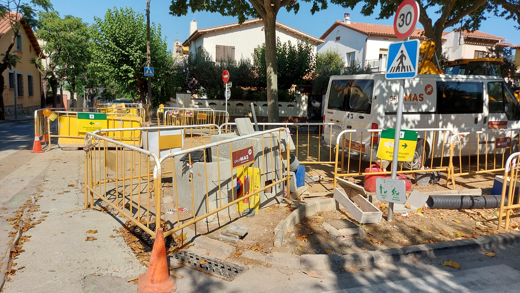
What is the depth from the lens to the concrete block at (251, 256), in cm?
405.5
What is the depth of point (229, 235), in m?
4.512
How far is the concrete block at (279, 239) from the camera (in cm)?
440.2
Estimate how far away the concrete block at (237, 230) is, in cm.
462.9
